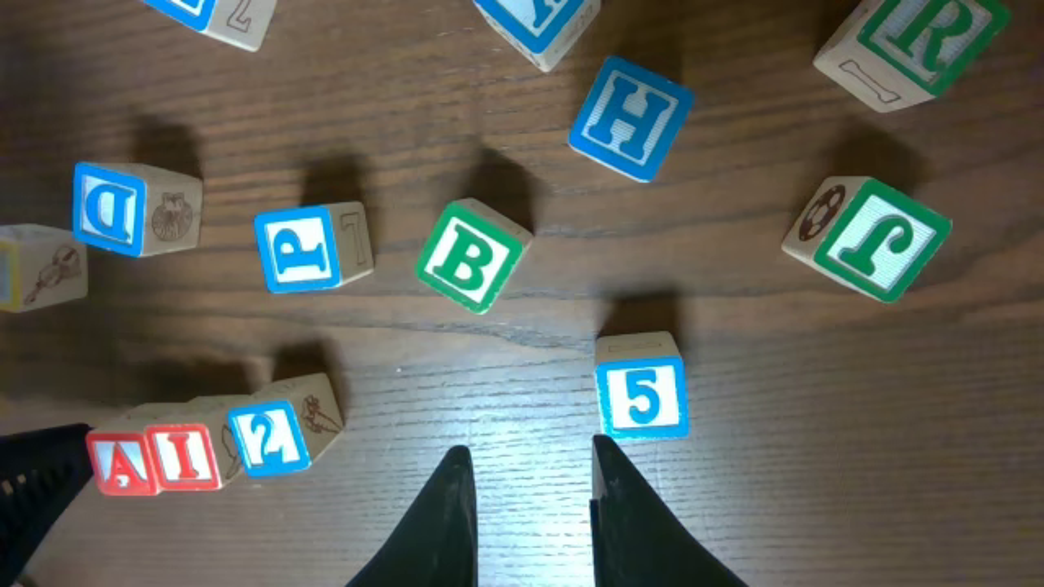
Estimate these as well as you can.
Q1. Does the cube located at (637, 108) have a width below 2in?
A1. yes

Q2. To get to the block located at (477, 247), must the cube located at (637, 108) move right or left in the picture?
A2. left

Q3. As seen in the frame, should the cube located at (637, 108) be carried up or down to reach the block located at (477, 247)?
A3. down

